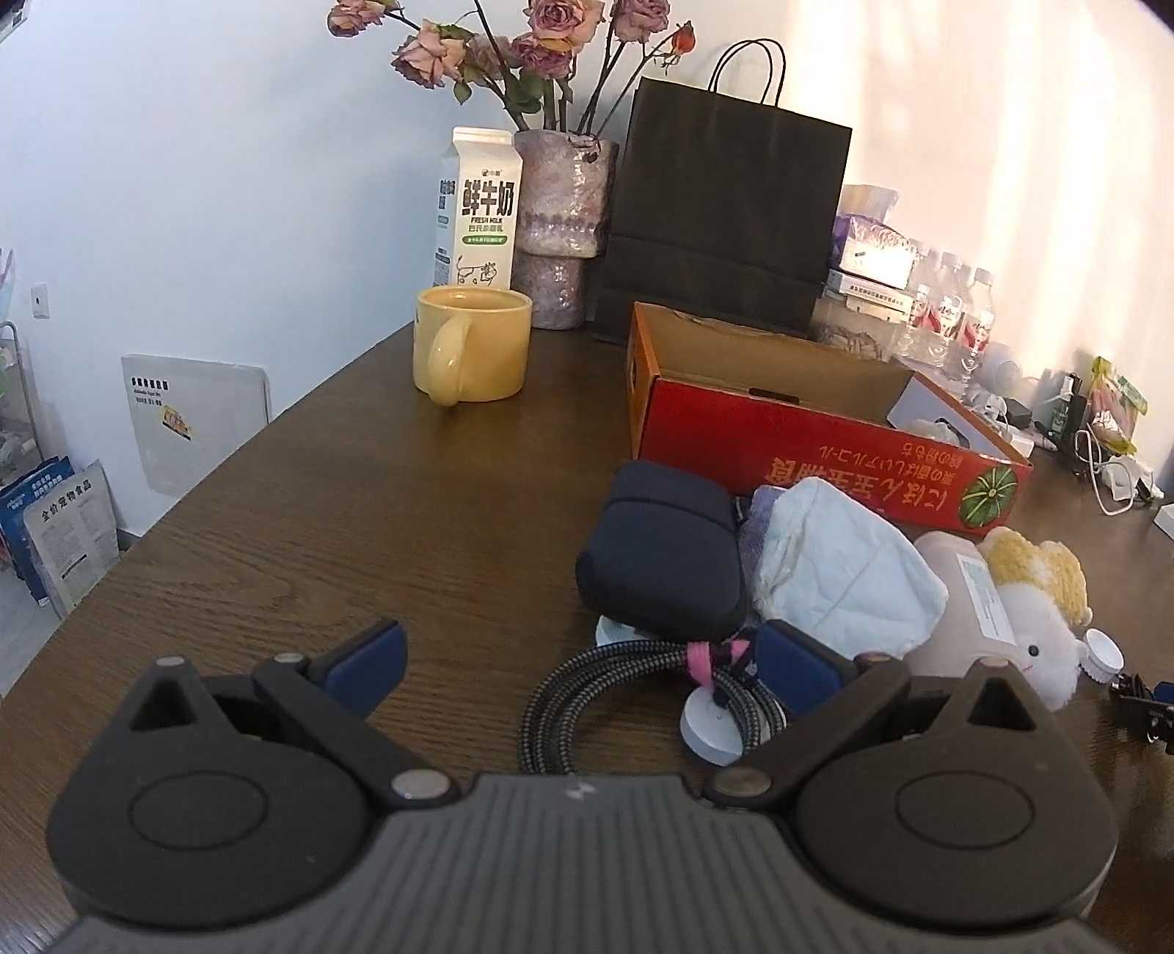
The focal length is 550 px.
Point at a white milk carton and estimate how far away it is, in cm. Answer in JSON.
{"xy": [483, 164], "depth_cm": 49.7}
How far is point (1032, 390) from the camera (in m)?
0.698
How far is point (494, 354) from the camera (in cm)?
41.1
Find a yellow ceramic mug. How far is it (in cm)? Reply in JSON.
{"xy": [470, 339], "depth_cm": 39.4}
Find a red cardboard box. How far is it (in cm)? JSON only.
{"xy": [743, 409], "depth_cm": 32.4}
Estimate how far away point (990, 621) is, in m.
0.171
